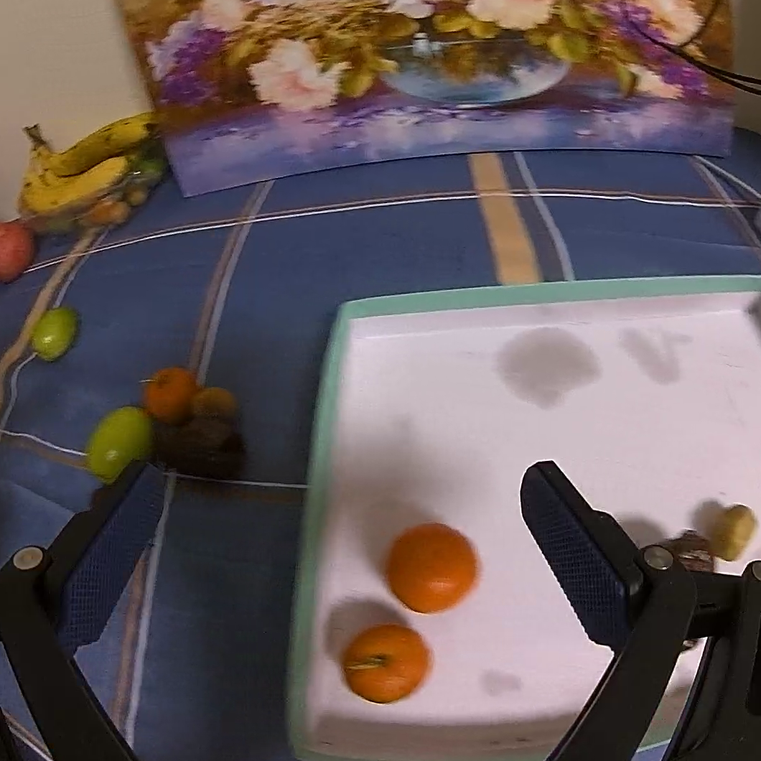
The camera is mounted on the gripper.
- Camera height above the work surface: 206 mm
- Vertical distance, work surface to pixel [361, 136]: 24 mm
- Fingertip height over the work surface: 84 mm
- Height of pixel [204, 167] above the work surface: 24 mm
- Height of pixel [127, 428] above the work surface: 26 mm
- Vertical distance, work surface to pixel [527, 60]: 82 mm
